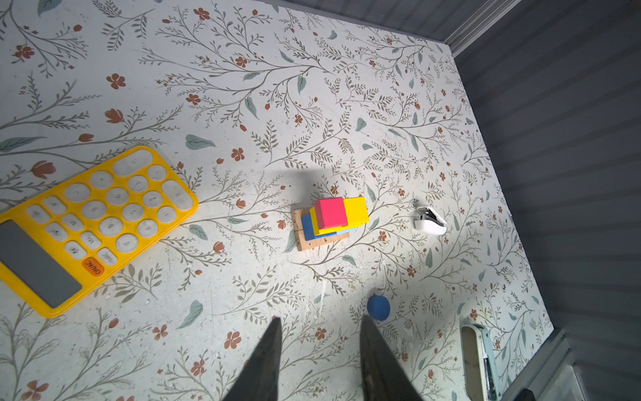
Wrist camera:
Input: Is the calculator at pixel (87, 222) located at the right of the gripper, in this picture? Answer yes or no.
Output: no
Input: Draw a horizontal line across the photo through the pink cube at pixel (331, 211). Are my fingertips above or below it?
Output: The fingertips appear below the pink cube at pixel (331, 211) in the photo.
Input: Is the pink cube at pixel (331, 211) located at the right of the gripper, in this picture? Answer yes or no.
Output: yes
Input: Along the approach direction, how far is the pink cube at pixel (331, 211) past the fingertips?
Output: About 152mm, forward only.
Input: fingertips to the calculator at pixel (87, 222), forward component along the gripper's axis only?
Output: Roughly 112mm.
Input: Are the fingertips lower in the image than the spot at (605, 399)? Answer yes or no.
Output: No.
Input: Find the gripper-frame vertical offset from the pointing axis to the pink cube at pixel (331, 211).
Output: You'd move 32mm down.
